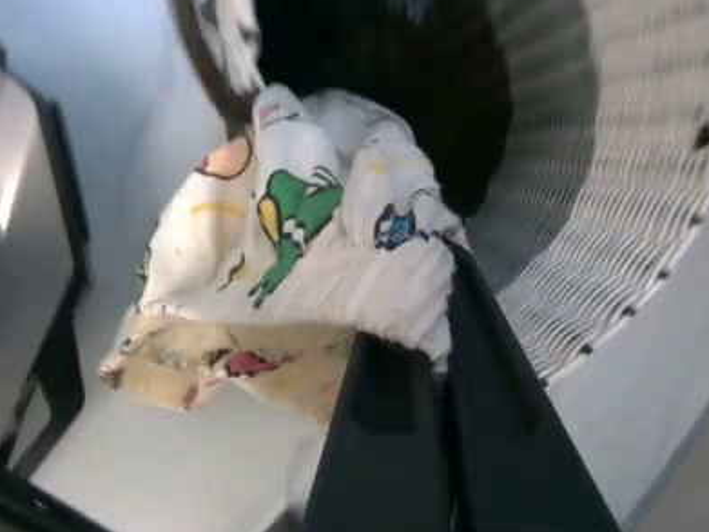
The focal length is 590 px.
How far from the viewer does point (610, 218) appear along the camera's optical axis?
19.64 inches

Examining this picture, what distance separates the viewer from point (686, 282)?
3.373ft

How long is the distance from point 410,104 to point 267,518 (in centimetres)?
63.3

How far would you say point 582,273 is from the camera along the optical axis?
489mm

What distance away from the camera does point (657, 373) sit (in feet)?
3.45

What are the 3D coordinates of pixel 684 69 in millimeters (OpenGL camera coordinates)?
(252, 149, -435)

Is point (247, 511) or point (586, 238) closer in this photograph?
point (586, 238)

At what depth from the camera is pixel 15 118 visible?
472mm

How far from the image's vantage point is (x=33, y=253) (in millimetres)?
496

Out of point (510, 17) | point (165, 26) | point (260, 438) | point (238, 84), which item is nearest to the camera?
point (238, 84)

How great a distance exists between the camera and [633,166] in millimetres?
493

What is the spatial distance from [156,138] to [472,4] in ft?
1.35

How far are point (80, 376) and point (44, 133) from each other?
372 millimetres

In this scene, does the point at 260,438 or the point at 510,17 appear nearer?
the point at 510,17

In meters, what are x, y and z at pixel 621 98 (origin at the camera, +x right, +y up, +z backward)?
(0.235, 0.147, -0.506)

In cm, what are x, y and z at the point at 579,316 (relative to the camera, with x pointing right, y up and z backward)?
(17.7, -4.0, -45.3)

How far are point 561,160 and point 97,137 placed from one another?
0.54m

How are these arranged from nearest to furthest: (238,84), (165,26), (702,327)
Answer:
(238,84)
(165,26)
(702,327)

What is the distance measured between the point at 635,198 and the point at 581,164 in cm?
8.7

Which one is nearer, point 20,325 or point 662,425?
point 20,325

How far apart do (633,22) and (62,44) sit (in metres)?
0.61

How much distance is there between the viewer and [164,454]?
32.13 inches

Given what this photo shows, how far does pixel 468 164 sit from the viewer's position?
72.7cm
